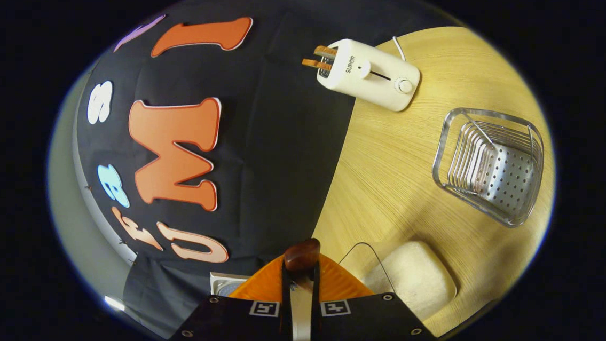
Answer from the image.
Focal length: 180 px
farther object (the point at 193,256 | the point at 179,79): The point at 193,256.
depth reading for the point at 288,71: 366 millimetres.
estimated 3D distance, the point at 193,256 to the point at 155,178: 461 millimetres.
